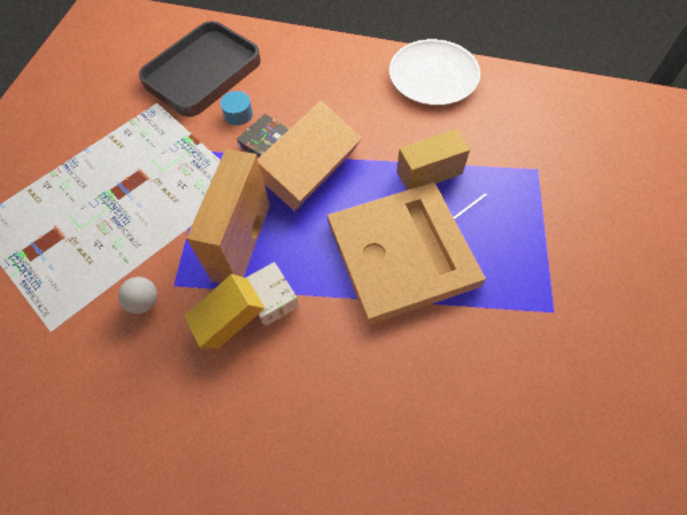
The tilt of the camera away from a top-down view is 28°.
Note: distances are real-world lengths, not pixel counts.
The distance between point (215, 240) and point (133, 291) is 12.6cm.
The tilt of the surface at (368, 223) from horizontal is 0°.
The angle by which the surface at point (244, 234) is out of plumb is 1°.
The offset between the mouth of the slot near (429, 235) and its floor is 1.6cm.
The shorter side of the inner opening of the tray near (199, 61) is 11.2cm.
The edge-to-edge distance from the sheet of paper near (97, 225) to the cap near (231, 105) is 5.0cm.
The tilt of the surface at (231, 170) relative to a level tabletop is 0°.
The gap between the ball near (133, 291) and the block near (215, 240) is 6.0cm.
